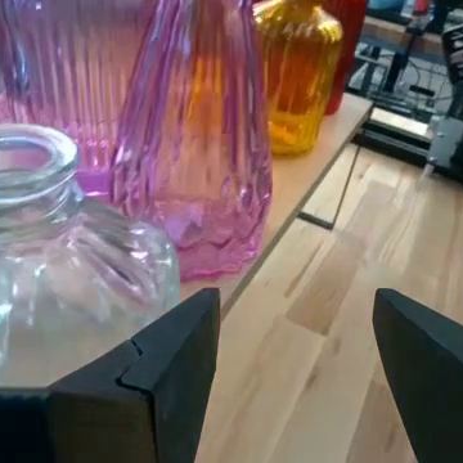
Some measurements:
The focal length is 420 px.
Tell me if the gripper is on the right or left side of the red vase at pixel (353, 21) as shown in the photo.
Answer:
Left.
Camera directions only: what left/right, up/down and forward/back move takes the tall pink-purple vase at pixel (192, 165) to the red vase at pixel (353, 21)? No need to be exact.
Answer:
Right 9 centimeters; up 13 centimeters; forward 14 centimeters.
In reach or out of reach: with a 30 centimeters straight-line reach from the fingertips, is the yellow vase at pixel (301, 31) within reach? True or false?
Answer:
True.
